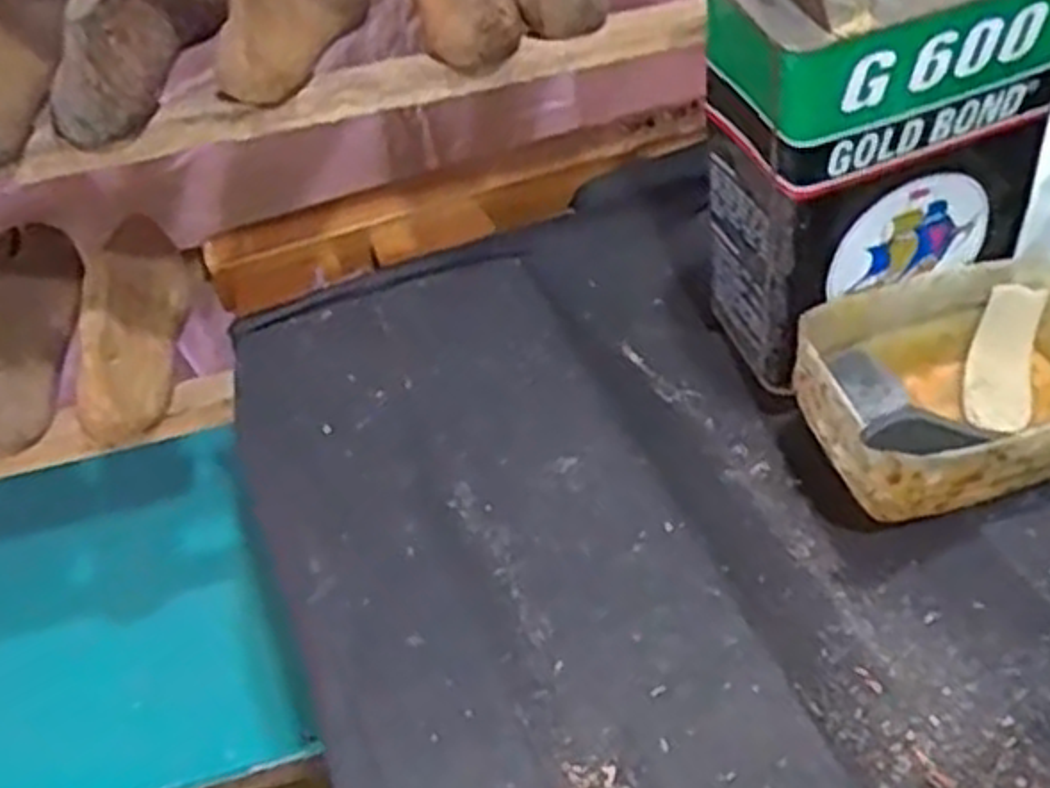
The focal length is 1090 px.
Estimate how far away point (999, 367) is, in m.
0.632
